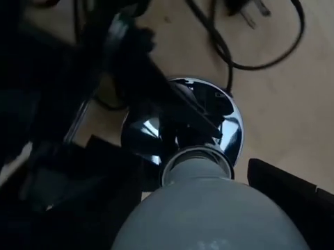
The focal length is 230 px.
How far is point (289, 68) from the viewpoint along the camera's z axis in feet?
0.606

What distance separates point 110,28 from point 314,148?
209mm

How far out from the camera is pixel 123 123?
0.180 m

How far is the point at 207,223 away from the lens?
62 millimetres

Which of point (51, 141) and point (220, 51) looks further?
point (220, 51)

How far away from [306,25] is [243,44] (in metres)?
0.054

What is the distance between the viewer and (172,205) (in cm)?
6.9

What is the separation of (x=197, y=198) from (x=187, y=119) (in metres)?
0.067

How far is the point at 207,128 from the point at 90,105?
0.098m

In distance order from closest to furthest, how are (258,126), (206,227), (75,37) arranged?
(206,227)
(75,37)
(258,126)

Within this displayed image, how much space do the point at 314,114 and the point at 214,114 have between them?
0.318ft

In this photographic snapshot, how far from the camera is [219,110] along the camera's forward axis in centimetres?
18.0

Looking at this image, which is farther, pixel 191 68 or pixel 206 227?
pixel 191 68

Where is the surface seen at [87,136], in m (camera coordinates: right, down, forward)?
(-0.066, 0.010, 0.190)

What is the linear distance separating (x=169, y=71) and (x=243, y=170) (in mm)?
115

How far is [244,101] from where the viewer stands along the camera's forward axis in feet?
0.626

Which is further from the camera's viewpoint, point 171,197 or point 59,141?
point 59,141

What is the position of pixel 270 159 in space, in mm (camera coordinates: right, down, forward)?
(97, 33, 208)

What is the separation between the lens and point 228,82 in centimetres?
18.5

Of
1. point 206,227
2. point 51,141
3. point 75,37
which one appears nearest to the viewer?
point 206,227

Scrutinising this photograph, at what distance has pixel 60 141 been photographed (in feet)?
0.373

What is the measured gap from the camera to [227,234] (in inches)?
2.34

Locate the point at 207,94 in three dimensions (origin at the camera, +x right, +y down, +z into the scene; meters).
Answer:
(0.032, -0.024, 0.177)
